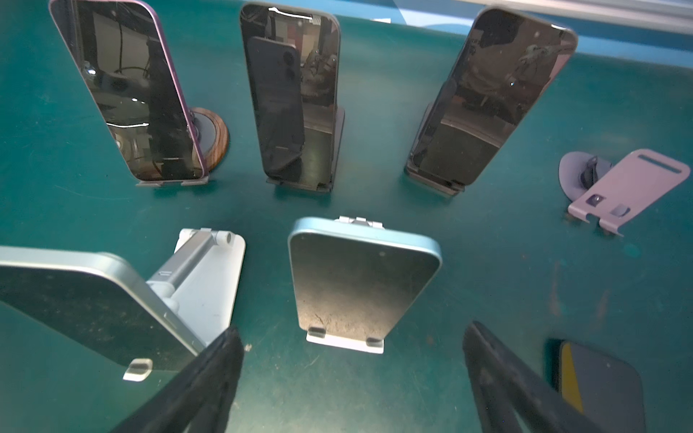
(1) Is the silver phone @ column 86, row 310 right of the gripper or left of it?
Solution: left
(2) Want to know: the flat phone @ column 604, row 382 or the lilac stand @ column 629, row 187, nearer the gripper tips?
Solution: flat phone
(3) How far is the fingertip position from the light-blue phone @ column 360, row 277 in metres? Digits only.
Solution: 0.04
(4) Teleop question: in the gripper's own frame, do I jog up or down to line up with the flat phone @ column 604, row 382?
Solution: down
